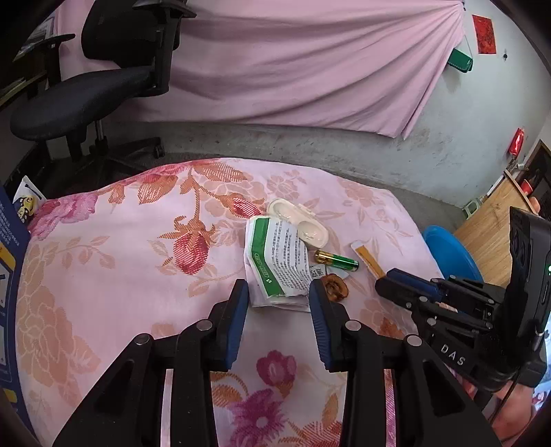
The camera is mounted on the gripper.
the grey concrete floor @ <426, 207> z distance from camera (centimetres) = 148.2
Distance (the pink sheet @ <293, 62>, the floral pink cloth @ <121, 258>) (centimetres) = 89.7
the floral pink cloth @ <121, 258> camera range (centimetres) = 10.7
depth to point <304, 194> (centimetres) = 21.5
depth to point <295, 396> (centimetres) = 8.6
point-to-point distance the grey concrete floor @ <426, 207>–point <295, 88> (centimetres) = 147.1
measured distance point <295, 396> to point <189, 262> (centimetres) = 10.3
